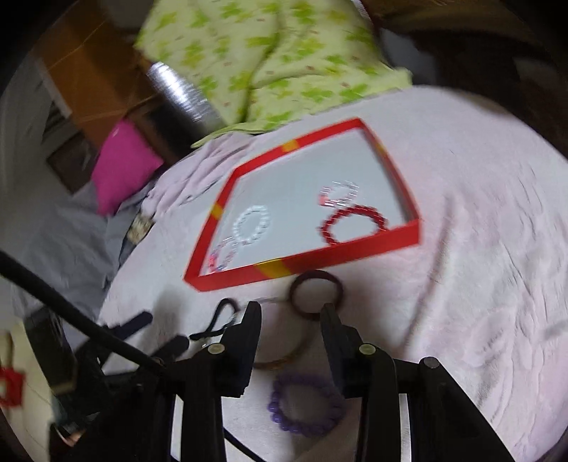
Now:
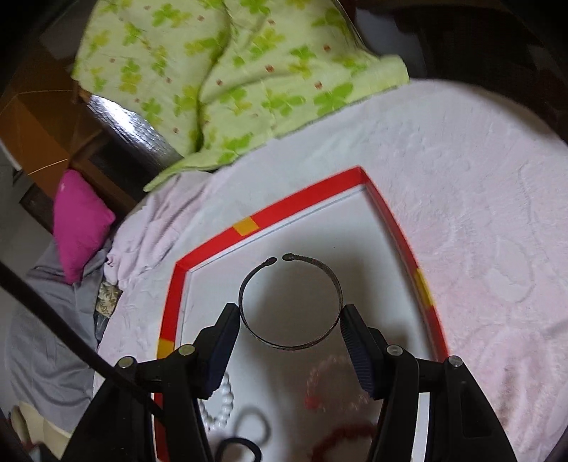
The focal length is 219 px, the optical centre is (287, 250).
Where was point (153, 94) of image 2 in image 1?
[212, 72]
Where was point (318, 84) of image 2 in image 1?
[345, 83]
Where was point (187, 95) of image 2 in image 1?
[242, 78]
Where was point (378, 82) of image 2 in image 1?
[386, 85]
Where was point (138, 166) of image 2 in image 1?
[182, 132]
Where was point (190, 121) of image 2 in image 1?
[241, 99]
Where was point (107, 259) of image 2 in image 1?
[147, 196]
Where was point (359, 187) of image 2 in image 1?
[358, 129]
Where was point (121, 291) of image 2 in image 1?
[155, 221]
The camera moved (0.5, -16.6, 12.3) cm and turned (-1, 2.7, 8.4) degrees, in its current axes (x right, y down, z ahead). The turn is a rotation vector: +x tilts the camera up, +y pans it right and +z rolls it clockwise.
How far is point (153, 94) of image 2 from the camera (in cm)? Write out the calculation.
Same point in image 1: (212, 72)
Lens distortion: too large to triangulate
Depth by eye ≈ 49.4 cm
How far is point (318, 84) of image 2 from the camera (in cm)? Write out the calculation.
Same point in image 1: (345, 83)
Lens distortion: too large to triangulate
Depth by eye ≈ 41.0 cm
